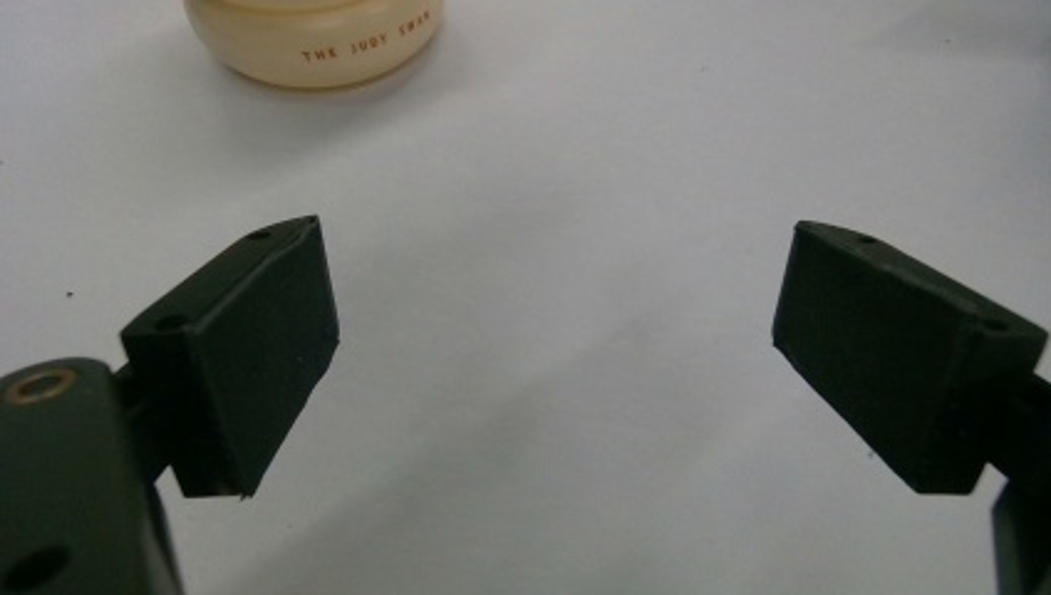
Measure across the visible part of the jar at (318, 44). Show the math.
Actual span ≈ 7.9 cm
Edge pixels: (206, 44), (425, 44)
Apparent span = 425 - 206 = 219 px
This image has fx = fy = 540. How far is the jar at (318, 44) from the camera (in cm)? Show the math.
Depth = focal length × actual span / apparent span = 540 × 7.9 / 219 = 19.5 cm
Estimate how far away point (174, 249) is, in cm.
17.0
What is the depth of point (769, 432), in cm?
14.6
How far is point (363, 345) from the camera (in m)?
0.154
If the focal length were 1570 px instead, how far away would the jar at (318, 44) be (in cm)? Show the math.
Depth = focal length × actual span / apparent span = 1570 × 7.9 / 219 = 56.6 cm
